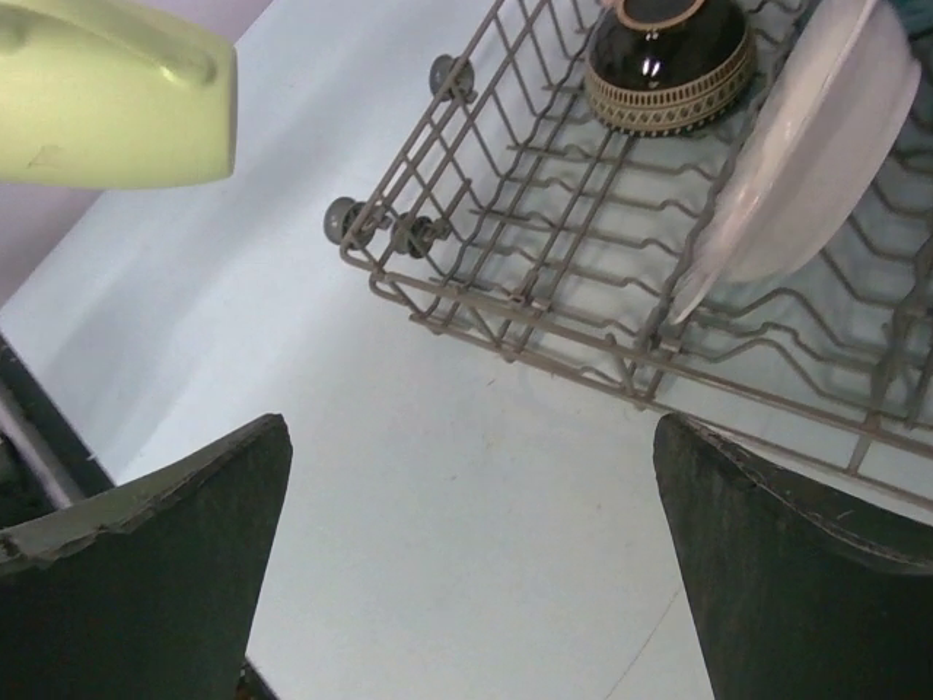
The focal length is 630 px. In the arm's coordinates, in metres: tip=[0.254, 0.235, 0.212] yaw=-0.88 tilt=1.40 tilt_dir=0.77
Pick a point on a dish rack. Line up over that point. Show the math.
Dish rack: at (863, 363)
Spot straight below the gripper: (630, 565)
Gap right in the picture ≈ 0.127 m
Gap up in the picture ≈ 0.088 m
Picture right, in the arm's axes = (cos(yaw), sin(yaw)) = (cos(-0.88), sin(-0.88)) = (0.637, -0.771)
Picture up, in the arm's axes = (-sin(yaw), cos(yaw)) = (0.771, 0.637)
Move = gap right × picture right + gap up × picture up = 0.127 × (0.637, -0.771) + 0.088 × (0.771, 0.637) = (0.149, -0.042) m
Goal = tip + move = (0.254, 0.235) + (0.149, -0.042) = (0.403, 0.193) m
Distance to move = √(0.149² + (-0.042)²) = 0.155 m
Already lined up (within 0.02 m)? 0.155 ≥ 0.02, so no
